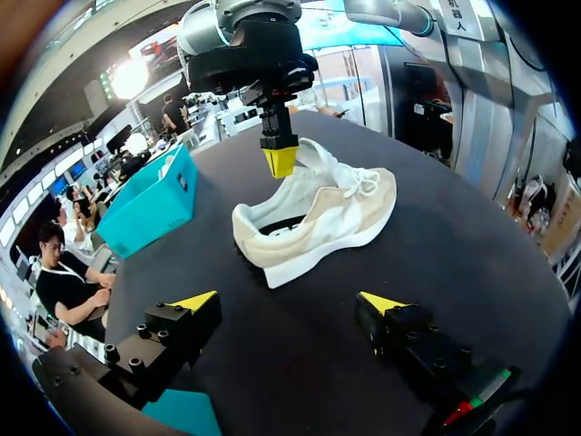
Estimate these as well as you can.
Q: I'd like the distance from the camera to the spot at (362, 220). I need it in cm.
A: 25.8 centimeters.
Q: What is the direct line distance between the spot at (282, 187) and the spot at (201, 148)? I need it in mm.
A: Estimated: 2482 millimeters.
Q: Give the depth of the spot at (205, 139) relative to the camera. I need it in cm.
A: Looks like 241.8 centimeters.
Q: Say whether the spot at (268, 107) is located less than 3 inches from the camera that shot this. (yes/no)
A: no
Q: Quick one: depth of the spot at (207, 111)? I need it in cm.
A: Looks like 327.3 centimeters.
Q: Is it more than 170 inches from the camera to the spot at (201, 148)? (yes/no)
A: no
